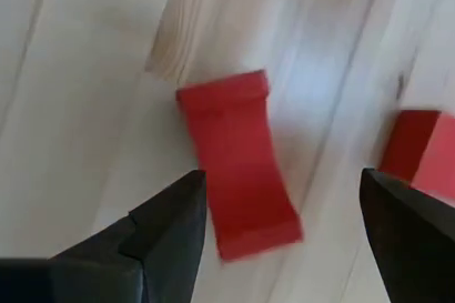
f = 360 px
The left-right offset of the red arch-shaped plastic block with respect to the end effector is 1.3 cm left.
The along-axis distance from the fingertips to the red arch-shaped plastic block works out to 1.7 cm.
